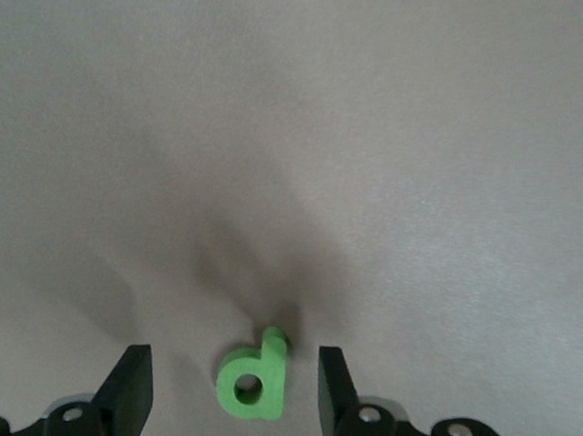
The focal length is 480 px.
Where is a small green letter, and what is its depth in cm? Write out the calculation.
Position in the image: (261, 399)
Endpoints: (219, 370), (285, 374)
Apparent span = sqrt((285 - 219)^2 + (374 - 370)^2) = 66 px
Physical span: about 2.3 cm
Depth = focal length * physical span / apparent span = 480 * 2.3 / 66 = 16.7 cm
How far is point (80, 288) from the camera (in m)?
0.174
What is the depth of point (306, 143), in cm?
16.1
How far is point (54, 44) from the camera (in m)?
0.159
